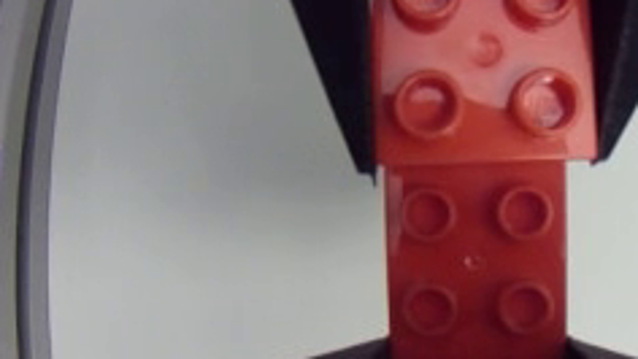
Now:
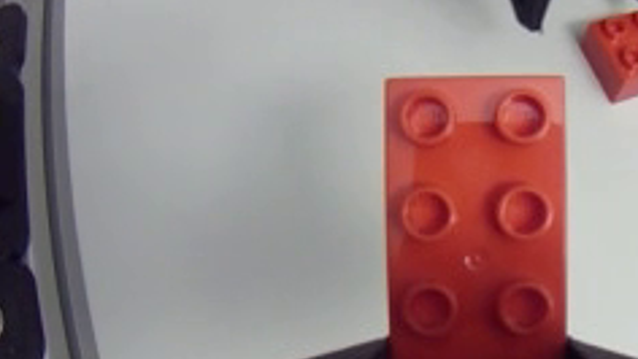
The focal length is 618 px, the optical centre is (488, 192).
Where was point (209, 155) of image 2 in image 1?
out of view
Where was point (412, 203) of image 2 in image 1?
moved
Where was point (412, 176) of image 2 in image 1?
moved
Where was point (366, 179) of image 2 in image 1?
out of view
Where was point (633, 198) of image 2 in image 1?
out of view
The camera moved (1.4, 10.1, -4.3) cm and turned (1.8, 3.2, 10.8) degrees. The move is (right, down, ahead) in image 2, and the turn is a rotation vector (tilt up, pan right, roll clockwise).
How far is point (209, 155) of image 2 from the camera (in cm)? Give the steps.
Same point in image 1: out of view, so can't triangulate
Depth by eye: about 22.9 cm
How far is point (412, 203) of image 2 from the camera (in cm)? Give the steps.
Same point in image 1: it moved, so can't triangulate
Depth by eye: about 10.8 cm
